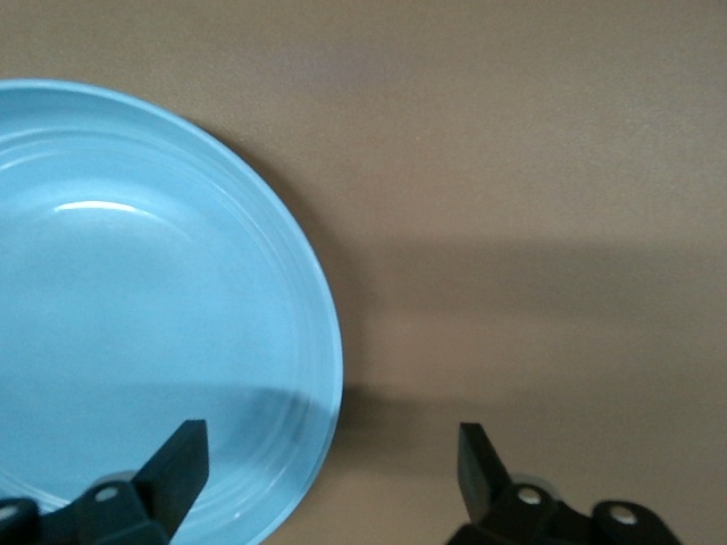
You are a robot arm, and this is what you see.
- Tell me the along-axis distance from the gripper's tips to the blue plate located at <165, 295>. Give it in centimetres.
- around 1.6 centimeters
- How far to the side of the end effector does the blue plate located at <165, 295> lie in centimetres?
- left: 6.8 centimeters
